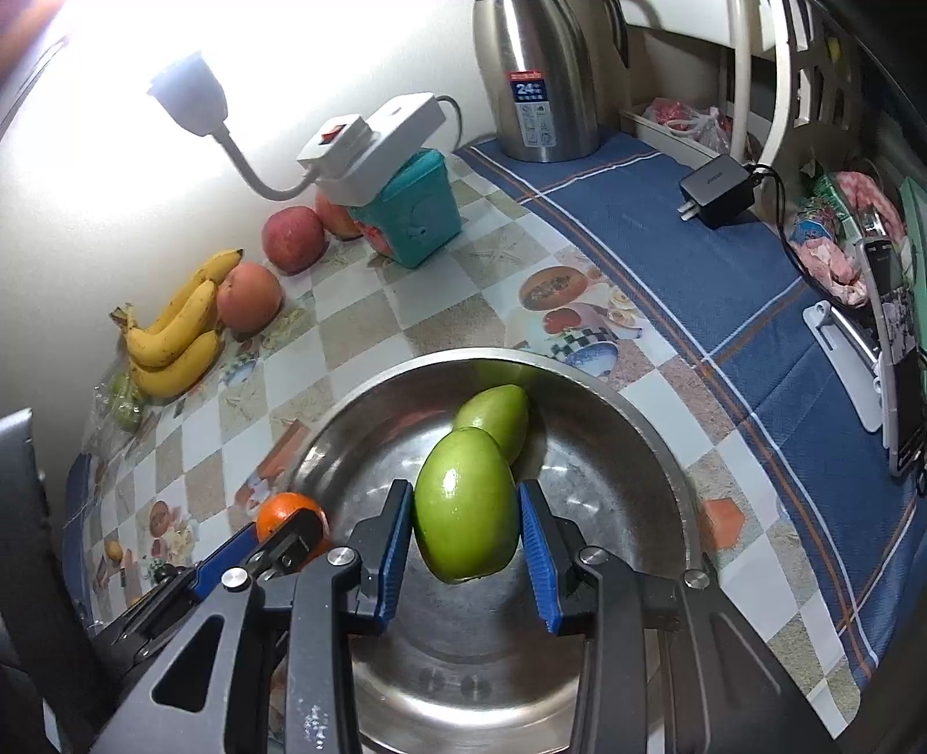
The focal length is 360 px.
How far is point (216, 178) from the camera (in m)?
0.289
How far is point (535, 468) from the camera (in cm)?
19.5
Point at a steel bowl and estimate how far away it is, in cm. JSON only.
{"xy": [464, 671], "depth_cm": 15.3}
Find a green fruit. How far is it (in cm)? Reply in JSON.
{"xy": [464, 488], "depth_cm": 10.8}
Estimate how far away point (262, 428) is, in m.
0.266
